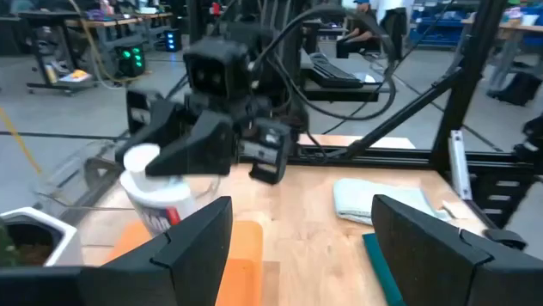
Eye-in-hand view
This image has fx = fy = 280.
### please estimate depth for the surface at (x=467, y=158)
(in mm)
669 mm

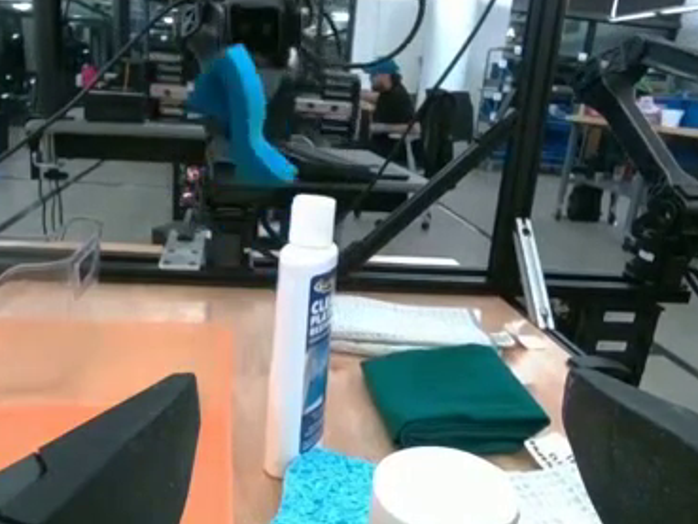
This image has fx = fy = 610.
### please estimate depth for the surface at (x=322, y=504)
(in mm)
354 mm

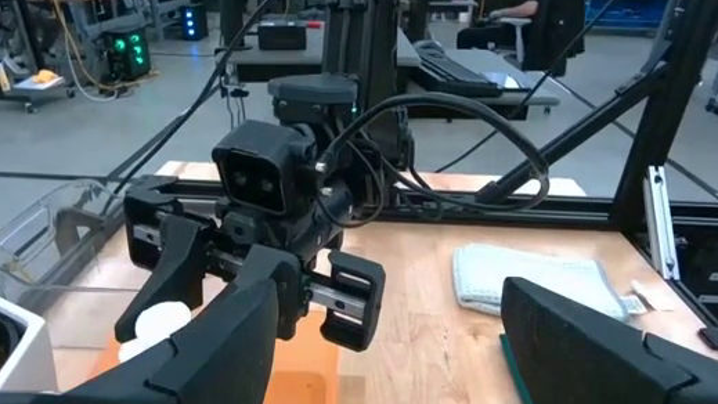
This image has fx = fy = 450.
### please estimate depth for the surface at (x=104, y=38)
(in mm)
3980 mm

